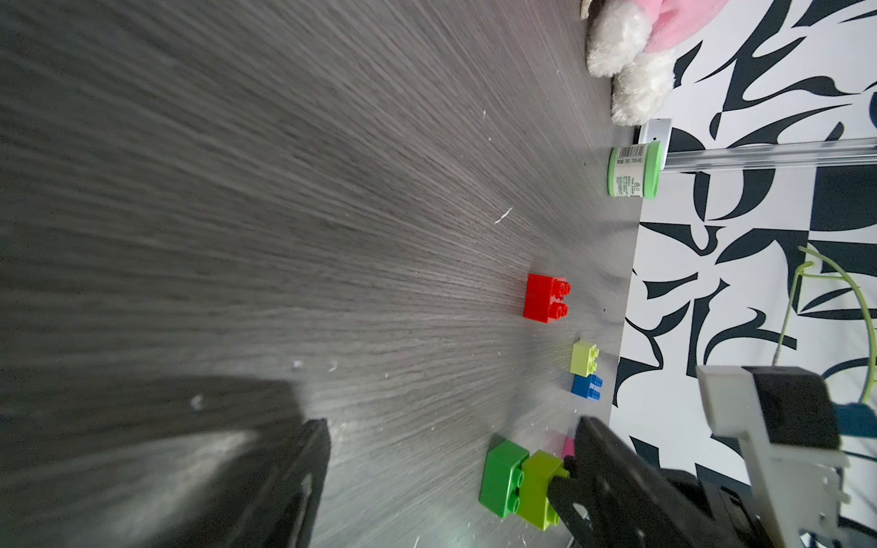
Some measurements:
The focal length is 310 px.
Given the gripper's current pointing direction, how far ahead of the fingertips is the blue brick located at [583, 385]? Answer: 20.8 centimetres
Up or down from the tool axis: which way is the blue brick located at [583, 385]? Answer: down
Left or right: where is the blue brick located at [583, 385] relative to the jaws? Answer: right
